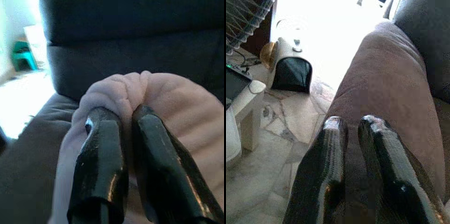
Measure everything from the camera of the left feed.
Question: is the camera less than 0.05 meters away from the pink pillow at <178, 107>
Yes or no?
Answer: No.

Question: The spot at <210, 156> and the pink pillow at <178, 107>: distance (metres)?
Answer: Close to 0.030 meters.

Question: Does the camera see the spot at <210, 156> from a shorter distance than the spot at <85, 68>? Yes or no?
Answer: Yes.

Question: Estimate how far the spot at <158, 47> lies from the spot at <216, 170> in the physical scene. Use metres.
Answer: They're about 0.548 meters apart.

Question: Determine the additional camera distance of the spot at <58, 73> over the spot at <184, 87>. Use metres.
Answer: About 0.533 meters further away.

